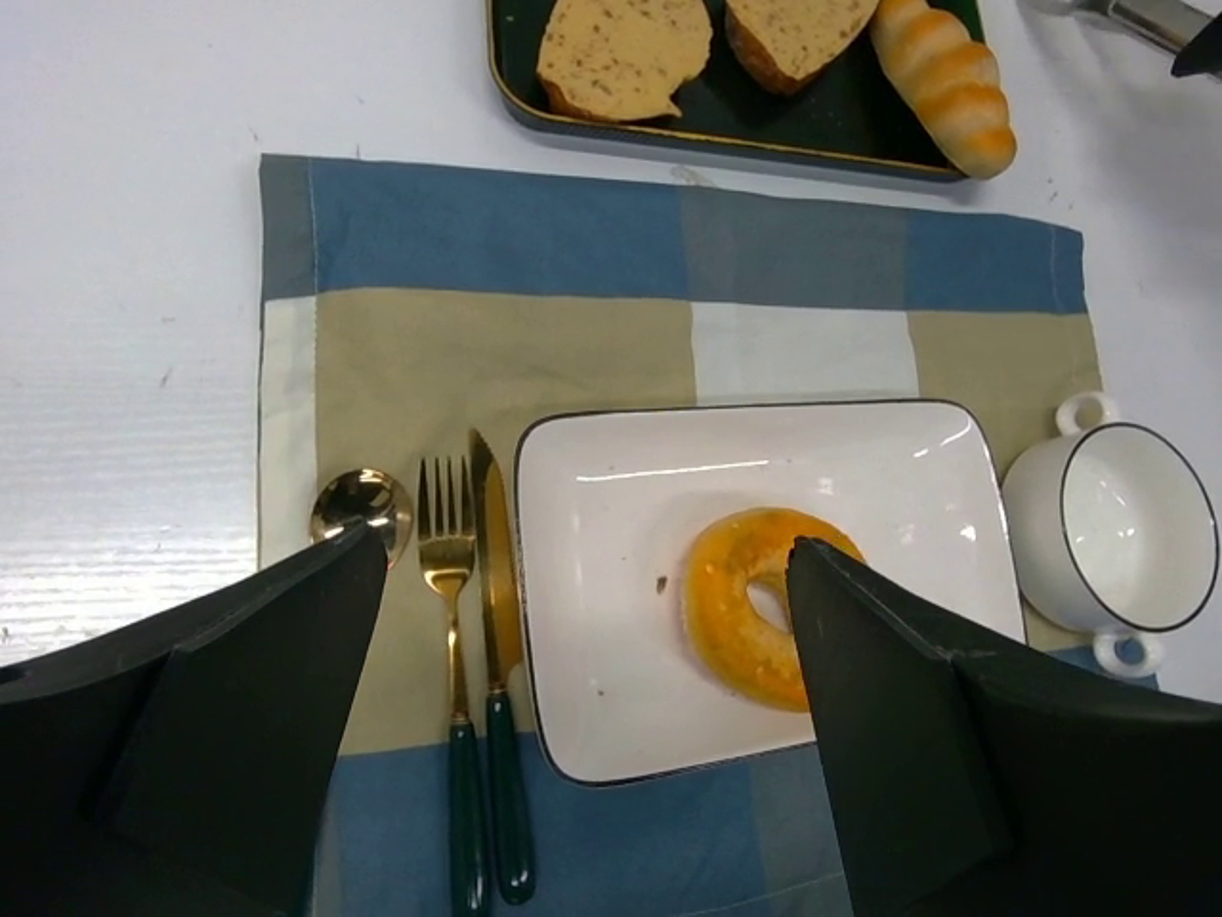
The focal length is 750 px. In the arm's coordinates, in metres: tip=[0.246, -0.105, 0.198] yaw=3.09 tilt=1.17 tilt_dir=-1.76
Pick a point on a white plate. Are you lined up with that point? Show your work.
White plate: at (617, 488)
Going straight down, the gripper lands at: (463, 611)
Error right in the image ≈ 0.064 m
Error up in the image ≈ 0.057 m
Image right, in the arm's axes = (cos(yaw), sin(yaw)) = (cos(3.09), sin(3.09)) = (-0.999, 0.052)
Image up, in the arm's axes = (-sin(yaw), cos(yaw)) = (-0.052, -0.999)
Move = error right * image right + error up * image up = 0.064 * (-0.999, 0.052) + 0.057 * (-0.052, -0.999) = (-0.067, -0.054) m
Target = tip + move = (0.246, -0.105) + (-0.067, -0.054) = (0.179, -0.159) m
Distance to move = sqrt((-0.067)^2 + (-0.054)^2) = 0.086 m
Lined up (within 0.02 m)? 0.086 >= 0.02, so no
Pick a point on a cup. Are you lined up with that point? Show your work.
Cup: at (1114, 526)
Going straight down, the gripper lands at: (463, 611)
Error right in the image ≈ 0.359 m
Error up in the image ≈ 0.058 m
Image right, in the arm's axes = (cos(yaw), sin(yaw)) = (cos(3.09), sin(3.09)) = (-0.999, 0.052)
Image up, in the arm's axes = (-sin(yaw), cos(yaw)) = (-0.052, -0.999)
Move = error right * image right + error up * image up = 0.359 * (-0.999, 0.052) + 0.058 * (-0.052, -0.999) = (-0.362, -0.039) m
Target = tip + move = (0.246, -0.105) + (-0.362, -0.039) = (-0.116, -0.144) m
Distance to move = sqrt((-0.362)^2 + (-0.039)^2) = 0.364 m
Lined up (within 0.02 m)? 0.364 >= 0.02, so no
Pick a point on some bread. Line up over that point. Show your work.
Bread: at (617, 58)
Going straight down, the gripper lands at: (463, 611)
Error right in the image ≈ 0.055 m
Error up in the image ≈ 0.273 m
Image right, in the arm's axes = (cos(yaw), sin(yaw)) = (cos(3.09), sin(3.09)) = (-0.999, 0.052)
Image up, in the arm's axes = (-sin(yaw), cos(yaw)) = (-0.052, -0.999)
Move = error right * image right + error up * image up = 0.055 * (-0.999, 0.052) + 0.273 * (-0.052, -0.999) = (-0.069, -0.270) m
Target = tip + move = (0.246, -0.105) + (-0.069, -0.270) = (0.177, -0.375) m
Distance to move = sqrt((-0.069)^2 + (-0.270)^2) = 0.279 m
Lined up before moving (within 0.02 m)? 0.279 >= 0.02, so no
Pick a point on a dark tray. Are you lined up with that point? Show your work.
Dark tray: at (846, 123)
Going straight down, the gripper lands at: (463, 611)
Error right in the image ≈ 0.201 m
Error up in the image ≈ 0.286 m
Image right, in the arm's axes = (cos(yaw), sin(yaw)) = (cos(3.09), sin(3.09)) = (-0.999, 0.052)
Image up, in the arm's axes = (-sin(yaw), cos(yaw)) = (-0.052, -0.999)
Move = error right * image right + error up * image up = 0.201 * (-0.999, 0.052) + 0.286 * (-0.052, -0.999) = (-0.216, -0.275) m
Target = tip + move = (0.246, -0.105) + (-0.216, -0.275) = (0.030, -0.380) m
Distance to move = sqrt((-0.216)^2 + (-0.275)^2) = 0.350 m
Lined up (within 0.02 m)? 0.350 >= 0.02, so no
